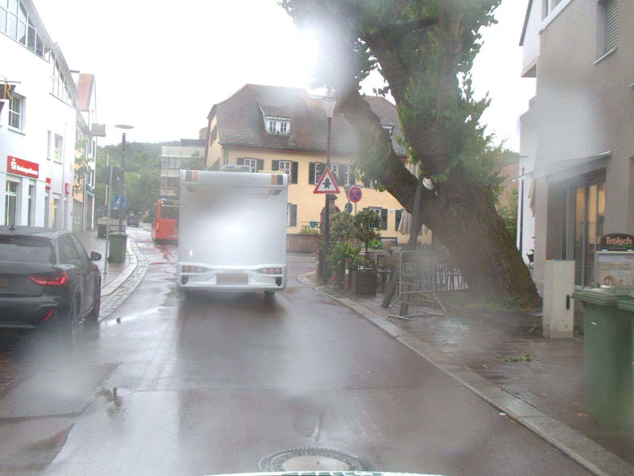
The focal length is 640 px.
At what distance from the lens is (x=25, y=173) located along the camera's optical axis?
2873 cm

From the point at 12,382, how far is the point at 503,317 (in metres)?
7.29

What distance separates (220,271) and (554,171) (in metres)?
10.2

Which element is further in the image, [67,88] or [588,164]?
[67,88]

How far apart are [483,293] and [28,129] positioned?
80.1 ft

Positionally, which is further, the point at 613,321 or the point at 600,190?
the point at 600,190

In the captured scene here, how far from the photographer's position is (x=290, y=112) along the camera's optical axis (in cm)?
5153

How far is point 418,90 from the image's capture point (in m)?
10.5

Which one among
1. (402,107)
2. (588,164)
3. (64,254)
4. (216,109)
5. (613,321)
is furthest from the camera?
(216,109)

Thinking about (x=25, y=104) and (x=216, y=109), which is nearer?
(x=25, y=104)

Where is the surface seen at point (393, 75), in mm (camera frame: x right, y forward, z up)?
(1306, 10951, 2637)

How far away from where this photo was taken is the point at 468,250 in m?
11.8

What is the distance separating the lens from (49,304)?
7531 millimetres

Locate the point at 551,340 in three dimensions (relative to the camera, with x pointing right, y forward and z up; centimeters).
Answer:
(329, 909, -137)

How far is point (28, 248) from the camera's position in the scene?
7551mm

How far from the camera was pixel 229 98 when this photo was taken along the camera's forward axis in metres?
51.2

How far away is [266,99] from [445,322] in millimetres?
43525

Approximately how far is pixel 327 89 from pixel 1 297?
28.2ft

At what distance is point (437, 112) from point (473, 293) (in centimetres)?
351

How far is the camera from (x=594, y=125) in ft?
49.8

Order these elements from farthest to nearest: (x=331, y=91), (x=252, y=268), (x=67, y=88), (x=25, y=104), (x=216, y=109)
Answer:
(x=216, y=109)
(x=67, y=88)
(x=25, y=104)
(x=331, y=91)
(x=252, y=268)

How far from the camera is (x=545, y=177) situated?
1884 centimetres

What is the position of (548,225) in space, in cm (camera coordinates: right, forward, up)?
(653, 1826, 35)
